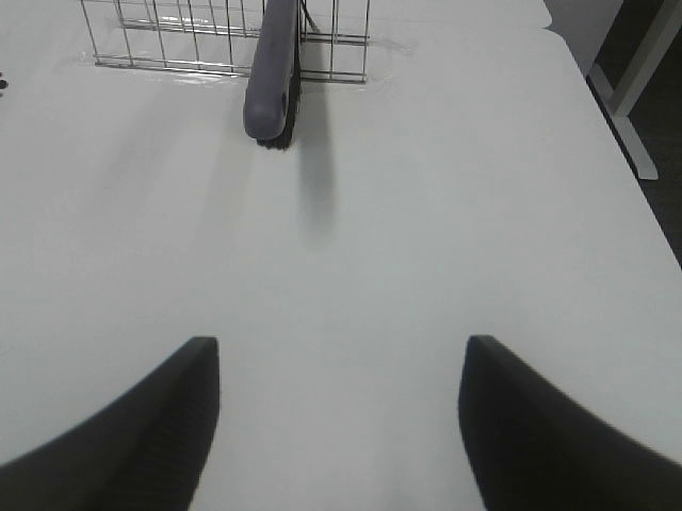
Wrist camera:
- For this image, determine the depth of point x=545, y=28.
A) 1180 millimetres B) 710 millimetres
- B
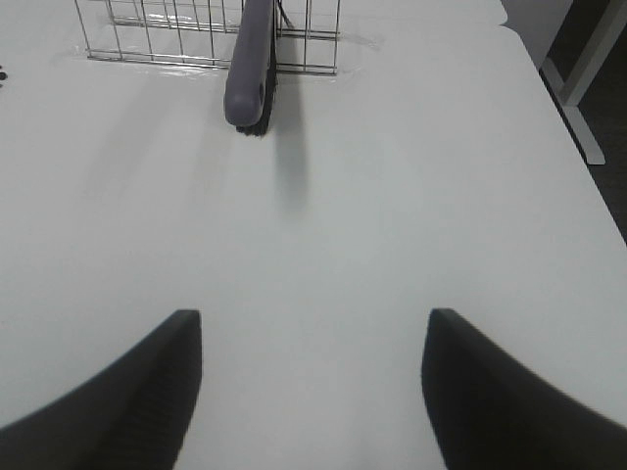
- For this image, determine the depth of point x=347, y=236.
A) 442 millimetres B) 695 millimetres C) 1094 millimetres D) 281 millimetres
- A
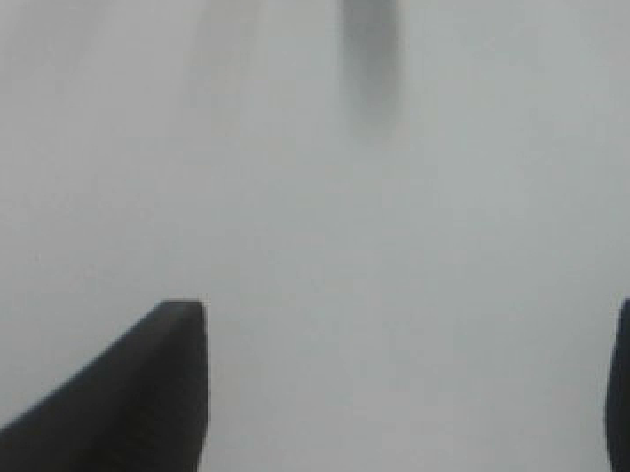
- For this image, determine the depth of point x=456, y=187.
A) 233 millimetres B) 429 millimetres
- B
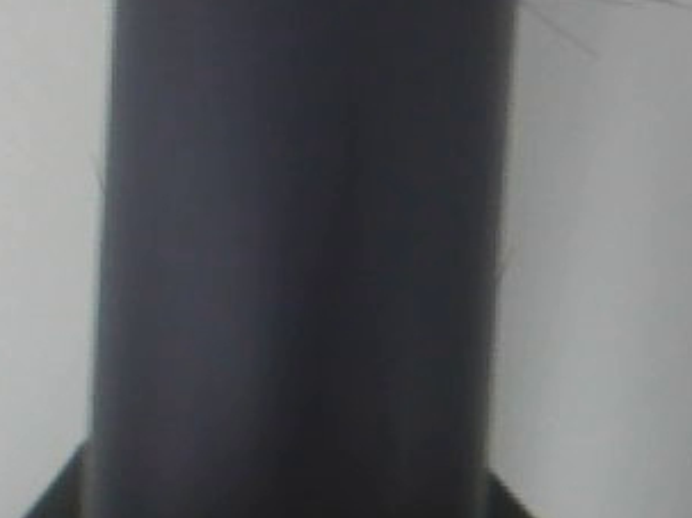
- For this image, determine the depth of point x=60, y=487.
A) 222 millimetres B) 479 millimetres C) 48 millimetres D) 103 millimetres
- D
